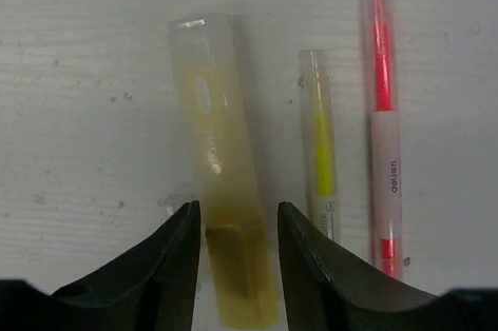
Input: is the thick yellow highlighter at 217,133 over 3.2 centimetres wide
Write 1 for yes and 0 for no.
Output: 0
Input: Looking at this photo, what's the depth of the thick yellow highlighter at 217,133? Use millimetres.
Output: About 135 millimetres
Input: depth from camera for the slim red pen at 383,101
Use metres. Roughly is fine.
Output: About 0.15 metres
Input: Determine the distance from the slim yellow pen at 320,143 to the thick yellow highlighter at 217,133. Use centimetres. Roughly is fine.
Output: About 4 centimetres
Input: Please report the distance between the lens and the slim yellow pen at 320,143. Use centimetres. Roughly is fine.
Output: About 15 centimetres
